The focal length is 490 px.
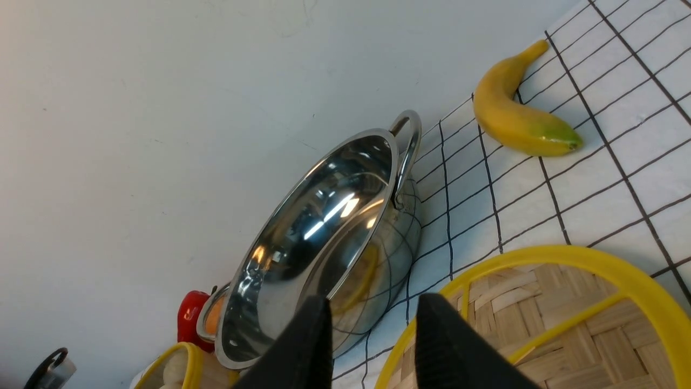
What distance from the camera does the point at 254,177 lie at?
2.169 ft

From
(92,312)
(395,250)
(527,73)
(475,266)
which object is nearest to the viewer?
(475,266)

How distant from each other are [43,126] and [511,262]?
0.60m

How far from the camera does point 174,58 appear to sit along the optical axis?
569 mm

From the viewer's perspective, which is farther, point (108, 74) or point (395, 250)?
point (108, 74)

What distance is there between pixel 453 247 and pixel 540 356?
16.4cm

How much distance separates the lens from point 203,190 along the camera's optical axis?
2.222 feet

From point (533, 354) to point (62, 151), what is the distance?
635 millimetres

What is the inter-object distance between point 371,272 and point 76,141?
465mm

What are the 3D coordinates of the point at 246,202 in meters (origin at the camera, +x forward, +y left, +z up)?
(0.687, 0.154, 0.001)

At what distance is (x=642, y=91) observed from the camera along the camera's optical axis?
1.167 feet

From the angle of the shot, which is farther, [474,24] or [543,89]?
[474,24]

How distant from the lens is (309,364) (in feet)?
0.28

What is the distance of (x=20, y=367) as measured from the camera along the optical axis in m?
0.96

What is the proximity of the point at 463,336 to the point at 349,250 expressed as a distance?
47.3 centimetres

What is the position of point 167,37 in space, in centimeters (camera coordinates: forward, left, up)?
(55.4, 21.2, 18.6)

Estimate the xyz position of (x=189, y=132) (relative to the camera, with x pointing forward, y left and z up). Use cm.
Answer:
(62.5, 21.2, 9.0)

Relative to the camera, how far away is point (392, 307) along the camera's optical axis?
431mm

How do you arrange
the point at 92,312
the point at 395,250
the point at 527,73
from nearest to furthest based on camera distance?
the point at 395,250, the point at 527,73, the point at 92,312

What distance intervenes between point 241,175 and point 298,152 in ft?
0.29

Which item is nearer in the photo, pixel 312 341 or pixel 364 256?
pixel 312 341

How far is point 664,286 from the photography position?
256 mm

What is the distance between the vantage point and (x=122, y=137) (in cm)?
63.4
